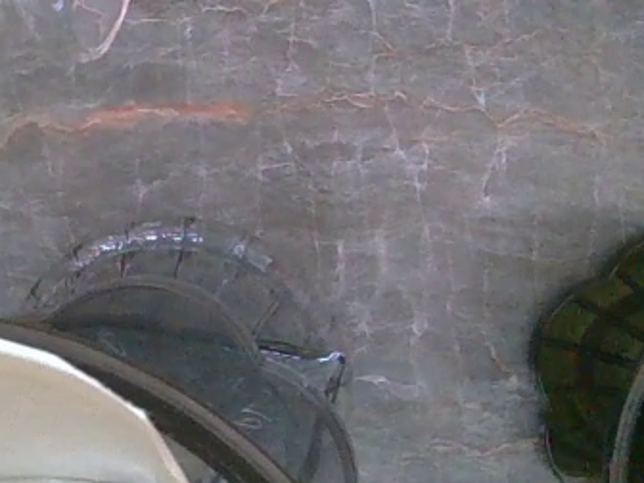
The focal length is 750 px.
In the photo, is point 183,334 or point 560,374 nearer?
point 183,334

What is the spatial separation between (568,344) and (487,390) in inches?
1.14

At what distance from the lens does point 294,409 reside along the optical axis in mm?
148

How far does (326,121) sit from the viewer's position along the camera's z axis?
243 millimetres

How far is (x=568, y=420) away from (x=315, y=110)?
0.13 m

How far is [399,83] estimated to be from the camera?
0.796 ft

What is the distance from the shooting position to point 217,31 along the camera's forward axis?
0.788 ft

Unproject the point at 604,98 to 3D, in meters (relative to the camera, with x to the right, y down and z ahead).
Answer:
(0.087, -0.044, 0.244)

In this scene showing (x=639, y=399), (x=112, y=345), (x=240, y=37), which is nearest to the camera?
(x=112, y=345)

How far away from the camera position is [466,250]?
0.25 m

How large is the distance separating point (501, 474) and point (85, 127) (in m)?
0.18

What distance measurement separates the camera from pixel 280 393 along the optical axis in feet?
0.48

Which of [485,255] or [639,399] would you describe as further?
[485,255]

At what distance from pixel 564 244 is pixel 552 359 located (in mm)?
37

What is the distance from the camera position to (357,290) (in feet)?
0.81

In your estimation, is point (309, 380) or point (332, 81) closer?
point (309, 380)

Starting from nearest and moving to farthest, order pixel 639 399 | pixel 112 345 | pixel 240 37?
pixel 112 345 → pixel 639 399 → pixel 240 37

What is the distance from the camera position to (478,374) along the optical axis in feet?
0.82

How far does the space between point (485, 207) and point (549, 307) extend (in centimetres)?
3.8

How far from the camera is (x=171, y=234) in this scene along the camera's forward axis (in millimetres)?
240

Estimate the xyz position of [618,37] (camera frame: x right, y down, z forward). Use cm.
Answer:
(9.0, -6.3, 24.3)

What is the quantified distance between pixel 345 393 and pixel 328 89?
3.91 inches

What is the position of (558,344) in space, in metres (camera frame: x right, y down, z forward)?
(0.074, 0.033, 0.245)
